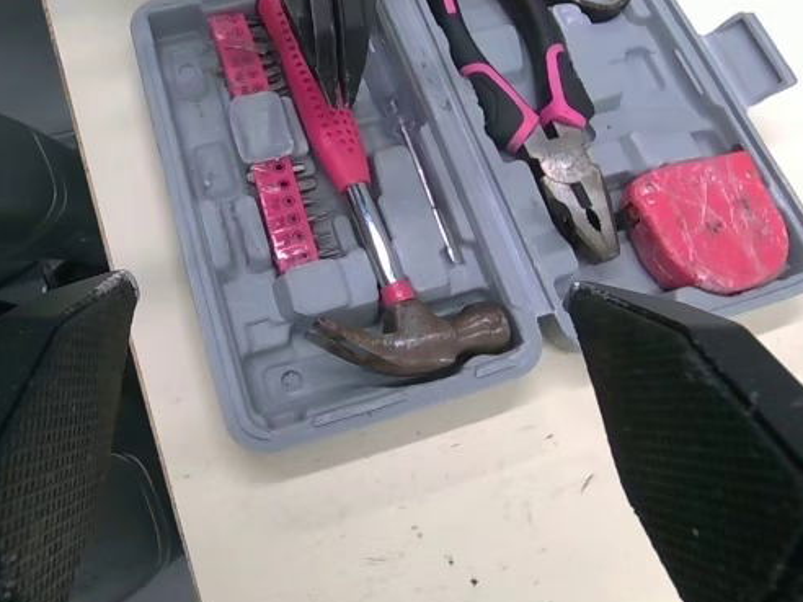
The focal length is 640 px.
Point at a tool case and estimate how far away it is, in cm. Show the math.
Pixel: (671, 88)
Endpoints: (180, 233), (773, 94)
Span in the image = √((773 − 180)² + (233 − 94)²) = 609 px
Real span ≈ 25.2 cm
Distance from the camera = focal length × real span / span in the image = 640 × 25.2 / 609 = 26.5 cm
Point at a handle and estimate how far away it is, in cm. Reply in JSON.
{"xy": [565, 101], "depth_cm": 26.6}
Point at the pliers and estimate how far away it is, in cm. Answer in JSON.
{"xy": [547, 134], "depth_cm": 27.3}
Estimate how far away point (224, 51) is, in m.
0.272
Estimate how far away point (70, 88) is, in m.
0.284
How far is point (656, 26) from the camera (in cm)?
29.5
